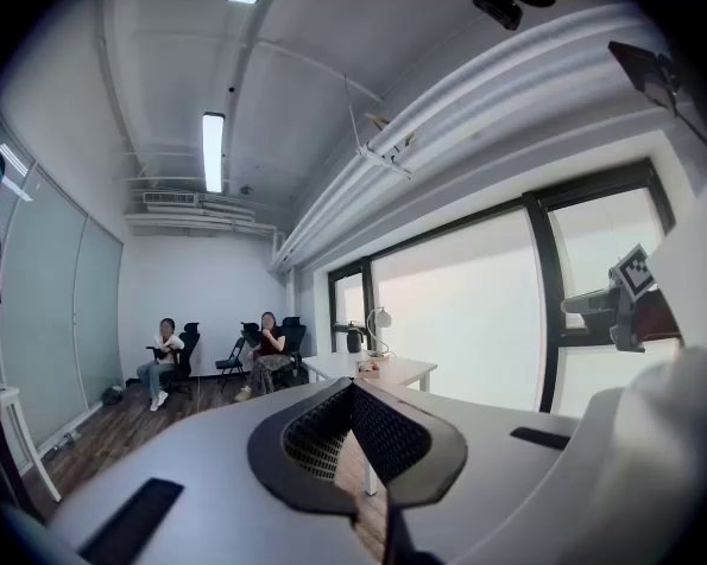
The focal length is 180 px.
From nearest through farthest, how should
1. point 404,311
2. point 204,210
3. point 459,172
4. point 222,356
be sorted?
1. point 459,172
2. point 404,311
3. point 204,210
4. point 222,356

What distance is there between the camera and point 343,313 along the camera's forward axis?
262.4 centimetres

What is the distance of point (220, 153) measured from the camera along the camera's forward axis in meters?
1.363

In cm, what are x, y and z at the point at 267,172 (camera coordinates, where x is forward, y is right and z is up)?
(232.5, -127.6, 167.1)

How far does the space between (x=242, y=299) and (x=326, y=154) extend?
273.0 centimetres

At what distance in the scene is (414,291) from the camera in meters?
1.671

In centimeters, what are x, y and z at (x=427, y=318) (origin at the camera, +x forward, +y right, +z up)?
(154.4, 67.1, -32.7)

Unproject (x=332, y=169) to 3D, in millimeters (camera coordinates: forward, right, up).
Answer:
(2132, -274, 1491)

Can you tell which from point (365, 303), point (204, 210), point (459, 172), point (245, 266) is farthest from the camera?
point (245, 266)

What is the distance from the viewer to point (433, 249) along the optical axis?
1515 millimetres

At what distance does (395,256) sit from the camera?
1882 millimetres

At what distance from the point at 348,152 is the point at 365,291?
1.634 metres

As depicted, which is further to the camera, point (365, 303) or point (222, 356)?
point (222, 356)

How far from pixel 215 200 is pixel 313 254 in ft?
6.524

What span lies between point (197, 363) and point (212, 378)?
0.352 metres

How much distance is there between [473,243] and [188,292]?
12.720ft

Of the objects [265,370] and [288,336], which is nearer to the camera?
[265,370]

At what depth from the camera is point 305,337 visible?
2937 mm

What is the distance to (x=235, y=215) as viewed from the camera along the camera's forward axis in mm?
2640

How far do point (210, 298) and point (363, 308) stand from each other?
2590mm

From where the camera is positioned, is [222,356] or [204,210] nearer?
[204,210]

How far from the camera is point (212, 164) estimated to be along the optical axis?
4.765ft

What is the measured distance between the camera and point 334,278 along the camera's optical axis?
8.876 ft
